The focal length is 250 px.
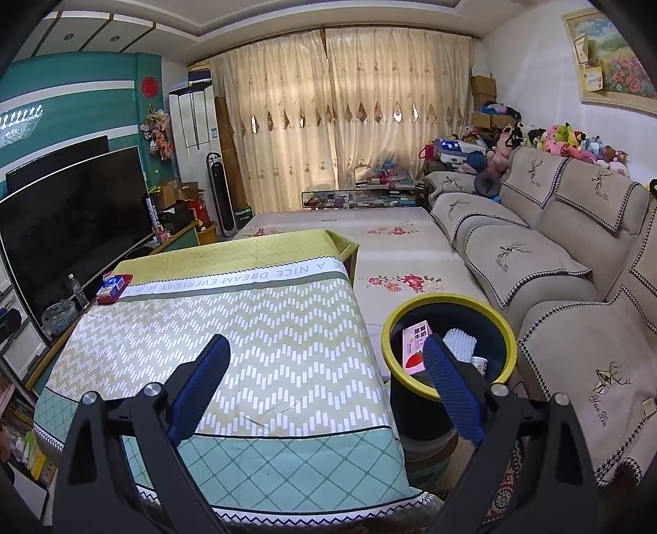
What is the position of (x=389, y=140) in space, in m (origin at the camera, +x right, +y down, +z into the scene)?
(0.718, -1.466, 2.541)

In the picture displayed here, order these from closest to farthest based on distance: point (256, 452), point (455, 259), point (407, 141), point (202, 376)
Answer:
point (202, 376) < point (256, 452) < point (455, 259) < point (407, 141)

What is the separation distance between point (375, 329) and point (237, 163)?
8.785 feet

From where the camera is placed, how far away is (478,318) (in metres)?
0.410

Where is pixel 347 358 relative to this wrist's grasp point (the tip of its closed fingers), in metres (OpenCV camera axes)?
(0.026, 0.074, 0.172)

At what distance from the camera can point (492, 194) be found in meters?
1.717

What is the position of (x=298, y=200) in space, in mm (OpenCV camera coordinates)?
(-336, -846, 3002)

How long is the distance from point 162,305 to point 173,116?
8.592ft

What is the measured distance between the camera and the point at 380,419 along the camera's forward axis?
0.225 metres

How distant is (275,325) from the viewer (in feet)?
1.200

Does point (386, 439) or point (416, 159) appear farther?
point (416, 159)

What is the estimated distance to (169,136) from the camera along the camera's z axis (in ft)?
6.635

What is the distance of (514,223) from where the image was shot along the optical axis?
1312mm

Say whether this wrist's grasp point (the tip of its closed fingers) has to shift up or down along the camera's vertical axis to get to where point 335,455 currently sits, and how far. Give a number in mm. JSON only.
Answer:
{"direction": "down", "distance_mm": 141}

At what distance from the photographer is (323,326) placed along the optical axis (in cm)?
35.6

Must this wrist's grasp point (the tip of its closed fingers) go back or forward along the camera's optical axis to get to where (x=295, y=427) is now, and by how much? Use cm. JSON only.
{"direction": "forward", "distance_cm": 9.5}

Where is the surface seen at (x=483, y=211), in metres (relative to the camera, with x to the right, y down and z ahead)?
(1.040, -0.387, 1.405)

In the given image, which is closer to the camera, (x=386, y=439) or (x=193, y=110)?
(x=386, y=439)

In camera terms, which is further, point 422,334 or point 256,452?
point 422,334

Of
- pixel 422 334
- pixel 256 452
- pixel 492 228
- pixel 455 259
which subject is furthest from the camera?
pixel 455 259

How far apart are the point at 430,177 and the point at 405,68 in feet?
4.536

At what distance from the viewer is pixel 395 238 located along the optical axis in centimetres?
182.3

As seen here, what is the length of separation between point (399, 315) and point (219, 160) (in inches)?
99.08

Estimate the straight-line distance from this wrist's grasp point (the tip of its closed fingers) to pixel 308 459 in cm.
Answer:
15.9

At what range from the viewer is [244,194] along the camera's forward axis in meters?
2.971

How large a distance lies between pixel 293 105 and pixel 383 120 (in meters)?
1.035

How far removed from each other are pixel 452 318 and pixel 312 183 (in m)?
2.753
